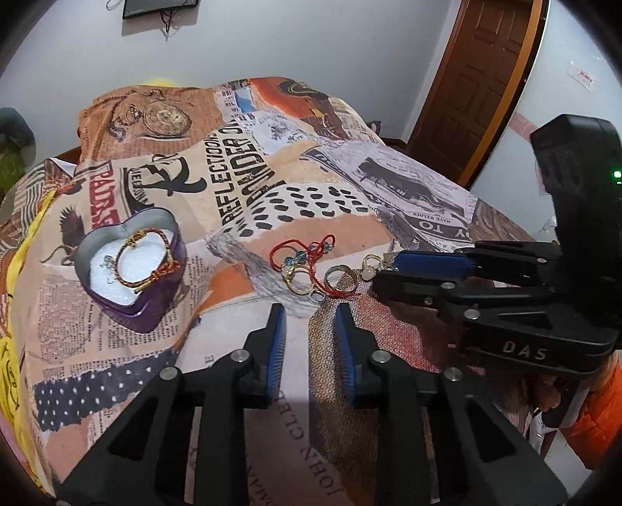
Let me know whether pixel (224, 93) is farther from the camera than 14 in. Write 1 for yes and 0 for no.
1
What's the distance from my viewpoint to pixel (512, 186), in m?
Looks like 0.808 m.
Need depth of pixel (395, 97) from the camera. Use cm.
Pixel (395, 97) sits about 164.8 cm away.
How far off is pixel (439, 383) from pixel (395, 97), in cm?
Straight line: 219.2 cm.
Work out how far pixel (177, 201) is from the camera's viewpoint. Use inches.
The depth is 8.5 in.
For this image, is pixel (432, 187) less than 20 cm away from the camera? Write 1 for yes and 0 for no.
0
